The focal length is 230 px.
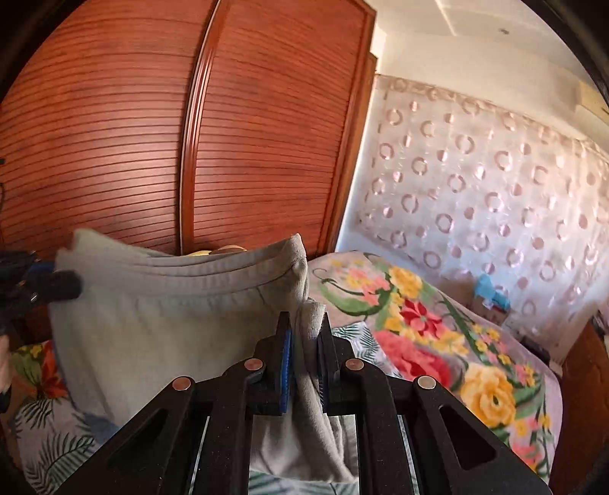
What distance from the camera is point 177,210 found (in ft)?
2.043

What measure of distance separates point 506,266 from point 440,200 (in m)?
0.694

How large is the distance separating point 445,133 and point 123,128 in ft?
6.023

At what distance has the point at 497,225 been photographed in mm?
1198

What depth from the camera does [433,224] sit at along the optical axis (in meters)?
1.556

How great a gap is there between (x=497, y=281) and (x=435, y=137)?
1.135 m

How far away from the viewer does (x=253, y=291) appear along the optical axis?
13.7 centimetres

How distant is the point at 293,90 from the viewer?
65.3cm

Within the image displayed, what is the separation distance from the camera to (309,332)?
3.91 inches

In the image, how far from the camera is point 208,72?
0.444m

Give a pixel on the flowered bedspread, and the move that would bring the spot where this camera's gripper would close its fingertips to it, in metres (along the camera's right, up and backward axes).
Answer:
(437, 342), offset (0.485, -0.255, -0.589)

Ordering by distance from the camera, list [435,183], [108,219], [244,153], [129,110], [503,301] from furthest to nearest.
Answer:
[435,183], [503,301], [244,153], [108,219], [129,110]

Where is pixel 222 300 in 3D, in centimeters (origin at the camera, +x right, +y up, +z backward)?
(-4.9, -2.4, -13.9)

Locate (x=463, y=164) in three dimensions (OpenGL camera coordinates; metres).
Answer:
(1.126, 0.680, -1.274)

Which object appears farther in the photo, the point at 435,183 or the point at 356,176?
the point at 356,176

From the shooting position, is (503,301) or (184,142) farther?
(503,301)

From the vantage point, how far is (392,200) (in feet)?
5.763

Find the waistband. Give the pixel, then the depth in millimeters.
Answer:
(190,267), 140 millimeters

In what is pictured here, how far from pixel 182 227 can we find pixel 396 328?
0.771m
